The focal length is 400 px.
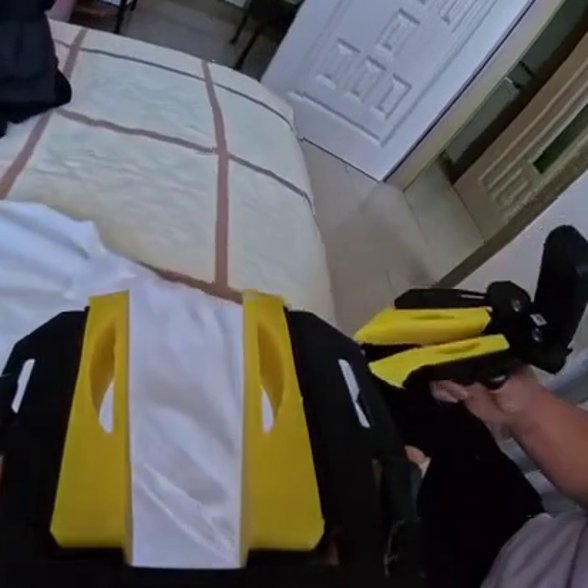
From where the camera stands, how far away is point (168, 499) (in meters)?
0.20

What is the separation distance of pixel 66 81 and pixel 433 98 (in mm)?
1860

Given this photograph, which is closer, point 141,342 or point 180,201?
point 141,342

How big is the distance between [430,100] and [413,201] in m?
0.60

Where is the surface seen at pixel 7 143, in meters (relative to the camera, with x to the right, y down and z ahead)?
(-0.240, -0.138, 0.271)

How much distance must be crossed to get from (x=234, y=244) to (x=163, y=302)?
4.08 inches

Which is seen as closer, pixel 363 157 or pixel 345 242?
pixel 345 242

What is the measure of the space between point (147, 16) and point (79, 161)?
2.41 m

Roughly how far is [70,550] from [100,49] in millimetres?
569

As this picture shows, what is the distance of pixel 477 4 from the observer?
1.43m

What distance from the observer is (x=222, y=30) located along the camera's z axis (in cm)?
241.0

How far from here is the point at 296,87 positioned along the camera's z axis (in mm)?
1726

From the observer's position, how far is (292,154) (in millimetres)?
505

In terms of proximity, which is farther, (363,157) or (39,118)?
(363,157)

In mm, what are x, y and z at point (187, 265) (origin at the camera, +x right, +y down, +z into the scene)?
(-81, -22, 299)

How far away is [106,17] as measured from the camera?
1.57 meters

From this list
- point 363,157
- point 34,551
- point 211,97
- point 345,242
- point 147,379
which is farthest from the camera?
point 363,157

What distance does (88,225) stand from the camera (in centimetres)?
25.6

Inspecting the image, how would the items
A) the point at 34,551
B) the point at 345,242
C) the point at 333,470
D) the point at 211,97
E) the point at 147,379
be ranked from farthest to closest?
the point at 345,242 > the point at 211,97 > the point at 147,379 > the point at 333,470 > the point at 34,551

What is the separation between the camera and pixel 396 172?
212.3 centimetres

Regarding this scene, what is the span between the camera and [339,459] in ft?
0.25

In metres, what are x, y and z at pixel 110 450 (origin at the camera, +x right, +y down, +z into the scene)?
(-0.034, 0.030, 0.067)

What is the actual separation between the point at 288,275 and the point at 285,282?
0.01 m
